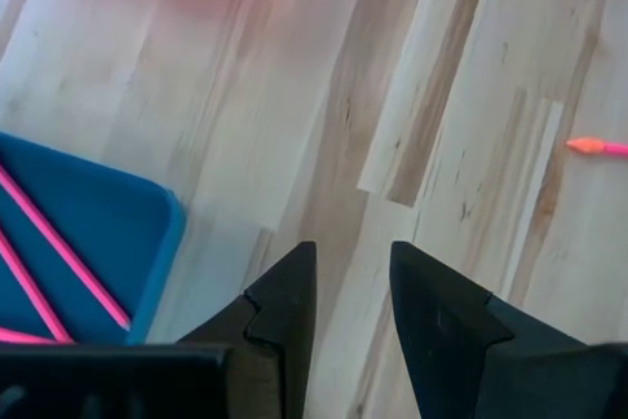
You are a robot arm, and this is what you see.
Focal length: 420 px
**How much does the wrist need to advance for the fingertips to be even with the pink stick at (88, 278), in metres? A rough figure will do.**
0.15 metres

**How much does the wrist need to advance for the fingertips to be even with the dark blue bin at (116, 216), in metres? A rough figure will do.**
0.17 metres

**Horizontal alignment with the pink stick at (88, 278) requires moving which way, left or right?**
left

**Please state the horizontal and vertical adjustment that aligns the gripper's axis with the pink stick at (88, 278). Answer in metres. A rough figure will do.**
left by 0.17 metres, down by 0.10 metres

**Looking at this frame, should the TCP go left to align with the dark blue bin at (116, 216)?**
yes

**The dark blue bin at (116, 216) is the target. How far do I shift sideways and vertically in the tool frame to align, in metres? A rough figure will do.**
left by 0.15 metres, down by 0.06 metres

